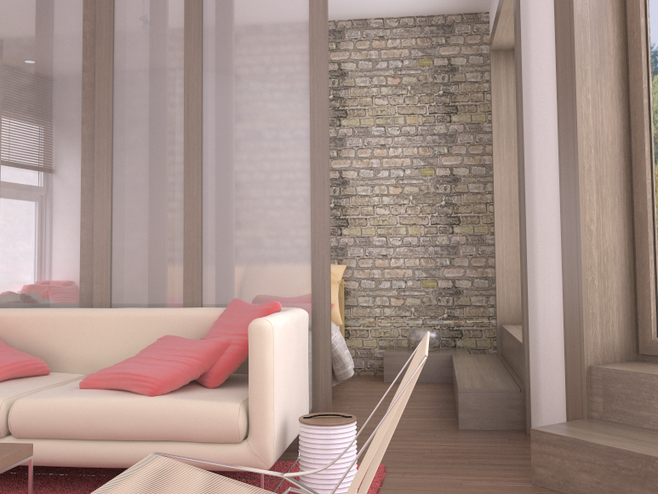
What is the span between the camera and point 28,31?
4376 mm

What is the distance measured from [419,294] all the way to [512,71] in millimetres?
2075

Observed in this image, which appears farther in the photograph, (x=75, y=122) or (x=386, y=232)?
(x=386, y=232)

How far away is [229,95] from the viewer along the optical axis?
4.10 meters

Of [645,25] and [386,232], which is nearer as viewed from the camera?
[645,25]

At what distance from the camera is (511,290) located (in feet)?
20.3

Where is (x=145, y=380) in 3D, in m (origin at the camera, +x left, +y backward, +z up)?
(0.74, -3.09, -0.54)

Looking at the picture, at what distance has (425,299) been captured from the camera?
672cm

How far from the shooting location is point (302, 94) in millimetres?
4040

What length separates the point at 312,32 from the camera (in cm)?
403

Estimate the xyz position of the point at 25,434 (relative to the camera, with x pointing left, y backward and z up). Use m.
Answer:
(1.22, -3.08, -0.76)

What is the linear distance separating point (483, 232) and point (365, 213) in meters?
1.06

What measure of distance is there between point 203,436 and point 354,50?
4708 millimetres

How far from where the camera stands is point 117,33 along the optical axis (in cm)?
425

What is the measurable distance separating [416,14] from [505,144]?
1.52 m

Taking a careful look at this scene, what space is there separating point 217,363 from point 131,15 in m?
2.14

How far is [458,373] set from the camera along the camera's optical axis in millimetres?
5081

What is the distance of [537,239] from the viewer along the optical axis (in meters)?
3.84

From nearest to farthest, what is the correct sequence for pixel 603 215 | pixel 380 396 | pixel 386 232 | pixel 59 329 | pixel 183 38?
pixel 603 215
pixel 59 329
pixel 183 38
pixel 380 396
pixel 386 232

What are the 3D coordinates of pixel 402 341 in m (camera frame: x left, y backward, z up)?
(-0.65, -6.74, -0.84)

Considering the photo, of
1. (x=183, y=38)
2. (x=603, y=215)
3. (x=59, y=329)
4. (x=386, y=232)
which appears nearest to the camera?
(x=603, y=215)

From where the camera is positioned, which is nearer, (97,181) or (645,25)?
(645,25)

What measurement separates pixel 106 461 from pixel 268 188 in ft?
5.38
